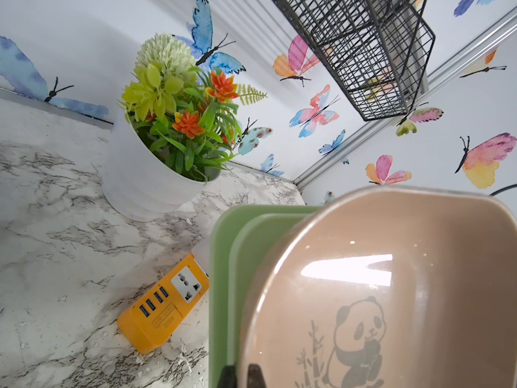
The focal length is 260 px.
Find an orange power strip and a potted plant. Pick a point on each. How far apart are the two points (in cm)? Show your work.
Orange power strip: at (148, 321), depth ≈ 26.0 cm
Potted plant: at (176, 135), depth ≈ 25.5 cm
Gap in the image plane ≈ 17.7 cm
Depth gap = 26.0 - 25.5 = 0.5 cm
Total distance = √(gap in the image plane² + depth gap²) = √(17.7² + 0.5²) = 17.7 cm
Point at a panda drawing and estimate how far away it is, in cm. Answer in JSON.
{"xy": [354, 363], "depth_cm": 14.2}
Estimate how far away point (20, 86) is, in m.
0.322
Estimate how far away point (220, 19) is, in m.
0.348
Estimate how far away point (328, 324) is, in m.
0.132
